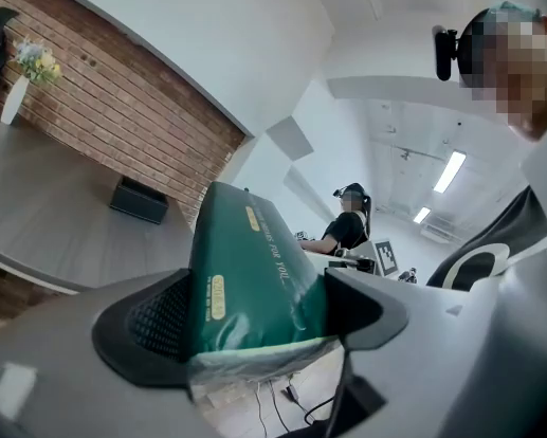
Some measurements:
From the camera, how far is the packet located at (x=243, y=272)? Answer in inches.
3.5 in
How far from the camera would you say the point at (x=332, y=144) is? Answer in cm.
164.5 cm
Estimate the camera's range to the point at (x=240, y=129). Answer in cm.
102.0 cm
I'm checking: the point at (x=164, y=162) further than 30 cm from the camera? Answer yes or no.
yes
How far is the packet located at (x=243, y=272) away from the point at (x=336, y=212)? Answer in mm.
2612 mm
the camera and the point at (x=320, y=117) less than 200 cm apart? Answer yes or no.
yes
